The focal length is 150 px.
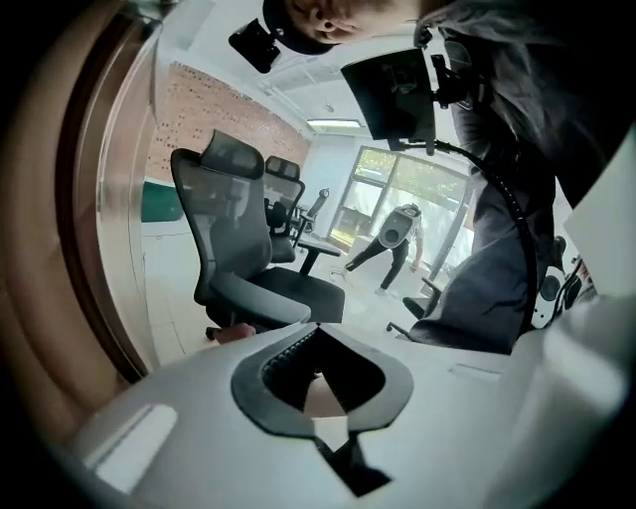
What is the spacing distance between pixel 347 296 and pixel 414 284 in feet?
4.622

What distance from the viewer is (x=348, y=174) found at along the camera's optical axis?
341.5 cm

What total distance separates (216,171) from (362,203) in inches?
135.71

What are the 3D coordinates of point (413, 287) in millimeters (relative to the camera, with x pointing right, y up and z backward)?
(1642, -637, -2317)

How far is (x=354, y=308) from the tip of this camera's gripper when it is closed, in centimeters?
162.5

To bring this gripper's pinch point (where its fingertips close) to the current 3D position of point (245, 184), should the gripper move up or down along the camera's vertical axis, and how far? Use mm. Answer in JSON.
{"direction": "up", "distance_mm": 387}

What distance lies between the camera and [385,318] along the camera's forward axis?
159.3 centimetres

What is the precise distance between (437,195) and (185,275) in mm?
4275

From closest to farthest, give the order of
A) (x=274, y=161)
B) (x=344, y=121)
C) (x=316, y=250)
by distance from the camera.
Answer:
(x=316, y=250) < (x=274, y=161) < (x=344, y=121)

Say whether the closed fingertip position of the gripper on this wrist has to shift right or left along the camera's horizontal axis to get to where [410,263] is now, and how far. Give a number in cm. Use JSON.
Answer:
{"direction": "right", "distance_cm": 153.7}

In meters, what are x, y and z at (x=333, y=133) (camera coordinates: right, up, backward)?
(0.369, 3.065, -3.316)

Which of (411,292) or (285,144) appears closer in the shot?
(411,292)

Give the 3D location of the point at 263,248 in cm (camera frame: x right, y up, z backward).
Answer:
(-29.4, 1.7, -77.0)

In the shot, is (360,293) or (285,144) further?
(285,144)

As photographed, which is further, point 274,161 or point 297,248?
point 297,248

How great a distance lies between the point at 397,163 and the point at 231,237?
3.809m

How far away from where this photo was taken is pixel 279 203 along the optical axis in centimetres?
136.2

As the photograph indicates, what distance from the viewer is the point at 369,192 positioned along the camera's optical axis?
3.409 m

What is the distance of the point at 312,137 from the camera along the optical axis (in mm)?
3642

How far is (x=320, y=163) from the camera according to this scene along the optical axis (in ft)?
12.206

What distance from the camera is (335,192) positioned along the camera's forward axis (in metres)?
3.616

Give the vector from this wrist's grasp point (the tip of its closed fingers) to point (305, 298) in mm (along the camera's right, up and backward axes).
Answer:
(-68, -158, -535)

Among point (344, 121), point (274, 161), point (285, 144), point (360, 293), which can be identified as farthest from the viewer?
point (285, 144)

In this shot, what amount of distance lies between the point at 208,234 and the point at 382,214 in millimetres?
3473

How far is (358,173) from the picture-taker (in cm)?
347.0

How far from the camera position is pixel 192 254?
4.276 feet

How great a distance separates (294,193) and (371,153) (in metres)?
3.042
